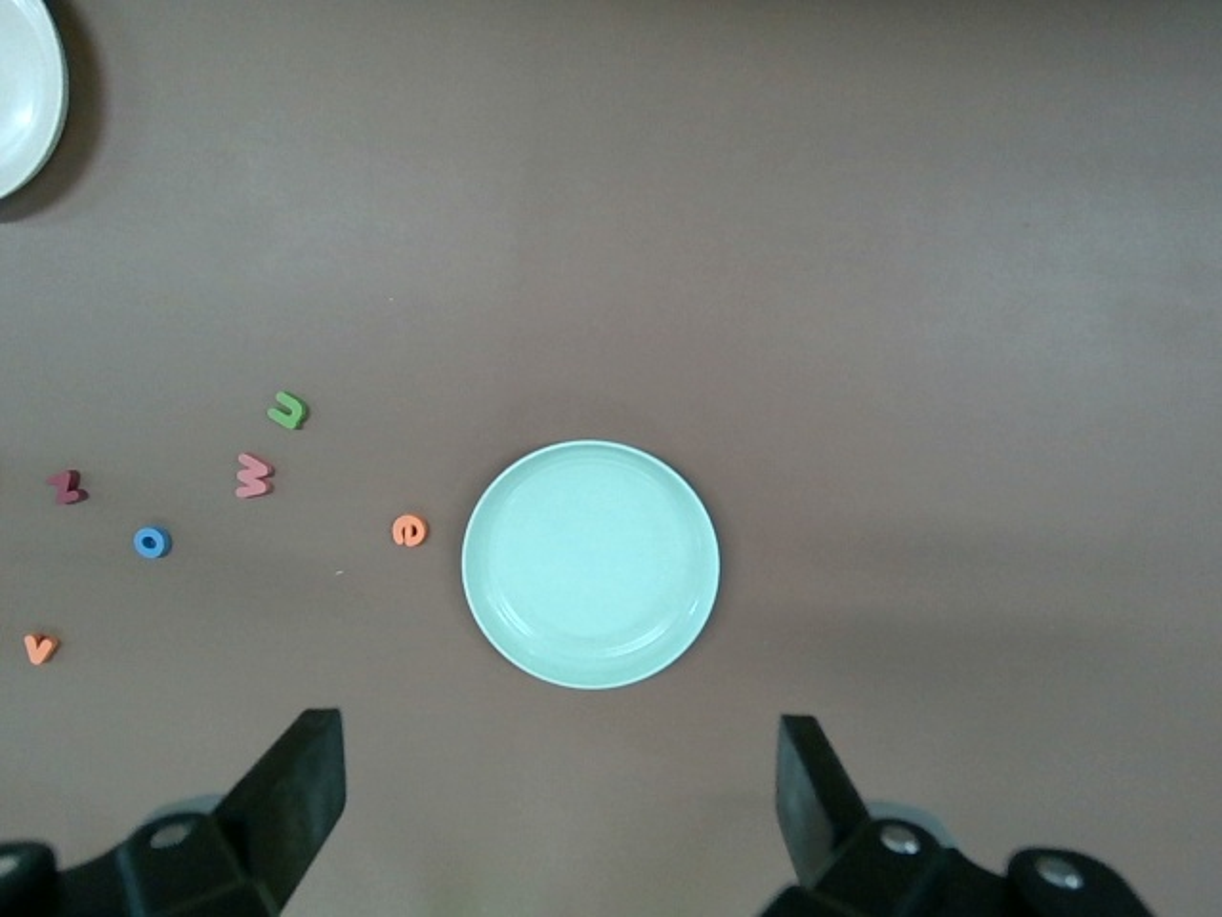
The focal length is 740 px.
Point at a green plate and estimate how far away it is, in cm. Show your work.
Position in the image: (590, 564)
Opposite edges: (461, 564), (720, 564)
Size in the image = 720 - 461 = 259 px
Real size ≈ 20.1 cm
Distance = focal length * real size / size in the image = 740 * 20.1 / 259 = 57.4 cm
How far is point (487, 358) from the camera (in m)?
0.57
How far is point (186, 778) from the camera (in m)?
0.63
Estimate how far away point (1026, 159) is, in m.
0.54
